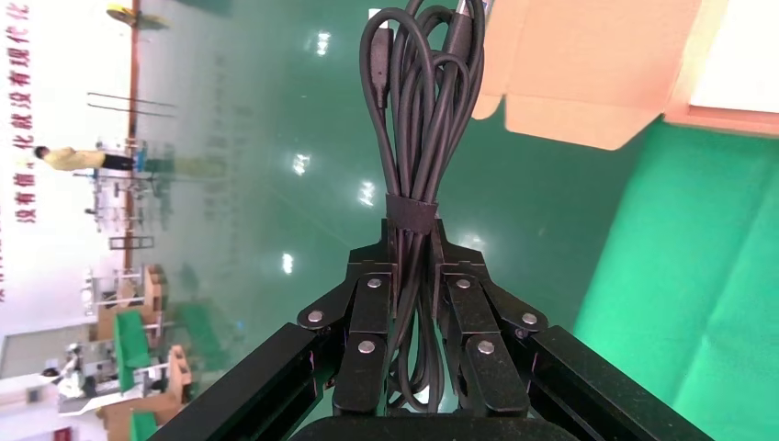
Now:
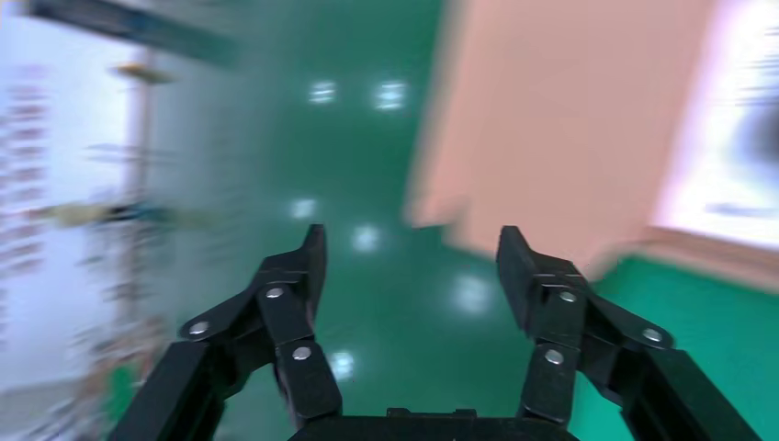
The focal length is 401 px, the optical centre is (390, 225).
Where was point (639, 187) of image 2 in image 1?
[661, 73]
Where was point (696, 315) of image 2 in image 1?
[702, 175]
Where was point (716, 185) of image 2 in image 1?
[729, 62]
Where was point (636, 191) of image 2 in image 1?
[658, 76]
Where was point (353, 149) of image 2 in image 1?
hidden
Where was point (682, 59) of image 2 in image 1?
out of view
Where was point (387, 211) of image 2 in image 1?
hidden
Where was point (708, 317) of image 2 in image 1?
[712, 175]
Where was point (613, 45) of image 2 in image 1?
out of view
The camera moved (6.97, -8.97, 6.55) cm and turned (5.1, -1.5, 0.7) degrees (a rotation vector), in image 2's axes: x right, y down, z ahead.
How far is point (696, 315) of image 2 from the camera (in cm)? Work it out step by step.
In image 1: (702, 175)
Lens distortion: small
Without the rotation = (702, 175) rotated by (-5.1, 1.5, -0.7) degrees = (716, 206)
Parallax in y = 206 - 315 = -109 px
Pixels from centre = 206 - 225 = -19 px
Depth = (focal length × move down - pixels from centre × move ahead) / parallax = (401 × (-8.97) - (-19) × 6.55) / (-109) = (-3596.97 - (-124.45)) / (-109) = -3472.52 / (-109) = 31.9 cm
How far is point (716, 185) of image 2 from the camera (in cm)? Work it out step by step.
In image 1: (729, 62)
Lens distortion: small
Without the rotation = (729, 62) rotated by (-5.1, 1.5, -0.7) degrees = (734, 95)
Parallax in y = 95 - 185 = -90 px
Pixels from centre = 95 - 225 = -130 px
Depth = (focal length × move down - pixels from centre × move ahead) / parallax = (401 × (-8.97) - (-130) × 6.55) / (-90) = (-3596.97 - (-851.5)) / (-90) = -2745.47 / (-90) = 30.5 cm
